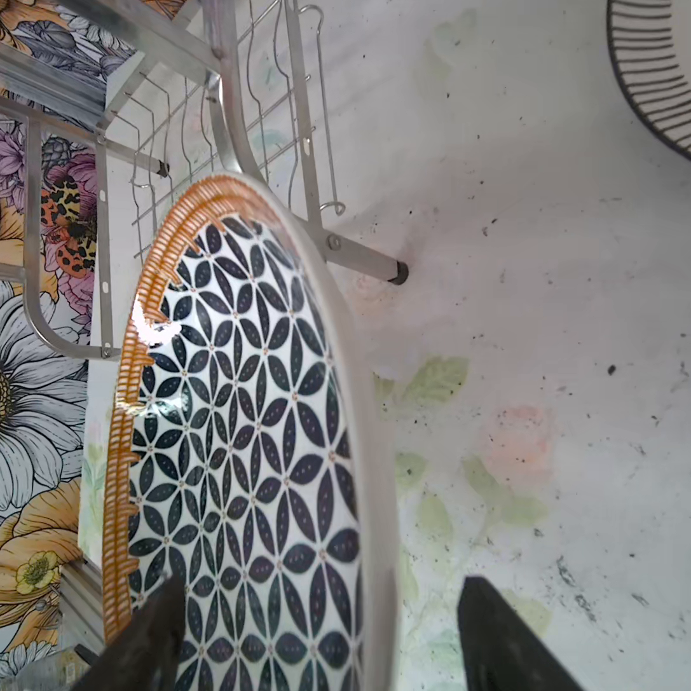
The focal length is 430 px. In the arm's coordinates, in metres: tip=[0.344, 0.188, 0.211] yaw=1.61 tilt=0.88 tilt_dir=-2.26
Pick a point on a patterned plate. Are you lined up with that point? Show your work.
Patterned plate: pixel (252, 479)
Where the gripper would land, going straight down: (553, 470)
Gap right in the picture ~ -0.067 m
Gap up in the picture ~ 0.012 m (measured parallel to the ground, though from here the point appears below the landing spot)
Picture right, in the arm's axes = (cos(yaw), sin(yaw)) = (cos(1.61), sin(1.61)) = (-0.039, 0.999)
Picture up, in the arm's axes = (-sin(yaw), cos(yaw)) = (-0.999, -0.039)
Move = gap right * picture right + gap up * picture up = -0.067 * (-0.039, 0.999) + 0.012 * (-0.999, -0.039) = (-0.009, -0.067) m
Target = tip + move = (0.344, 0.188) + (-0.009, -0.067) = (0.335, 0.121) m
Distance to move = sqrt((-0.009)**2 + (-0.067)**2) = 0.068 m
Lined up (within 0.02 m)? 0.068 >= 0.02, so no
